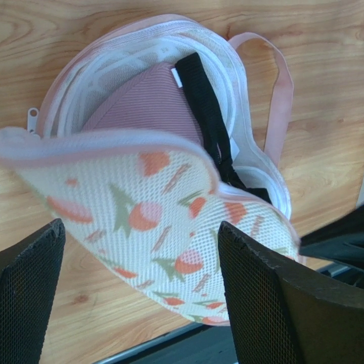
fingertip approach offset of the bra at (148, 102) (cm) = 13.6
